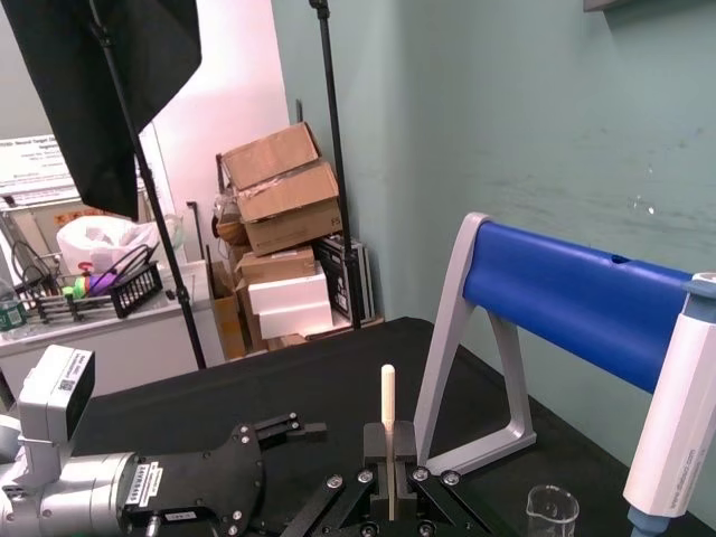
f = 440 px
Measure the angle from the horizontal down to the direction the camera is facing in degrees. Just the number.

19

